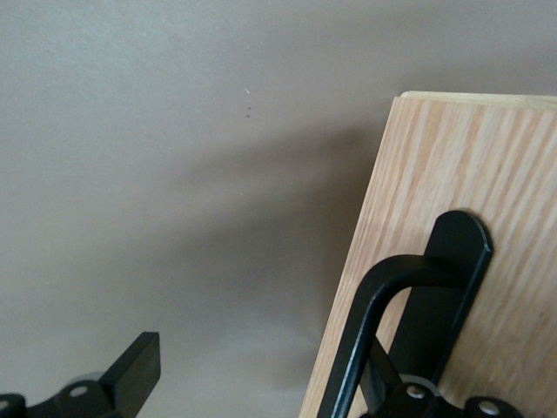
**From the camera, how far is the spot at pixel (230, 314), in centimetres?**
Roughly 41.3 cm.

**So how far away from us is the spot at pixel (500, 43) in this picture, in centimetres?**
Roughly 35.5 cm from the viewpoint.

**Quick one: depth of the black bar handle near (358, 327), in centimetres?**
12.7 cm or so.

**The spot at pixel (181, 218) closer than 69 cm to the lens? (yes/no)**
yes

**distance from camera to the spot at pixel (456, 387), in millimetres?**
Somewhere near 127 mm.

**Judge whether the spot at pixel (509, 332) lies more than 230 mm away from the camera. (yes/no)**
no

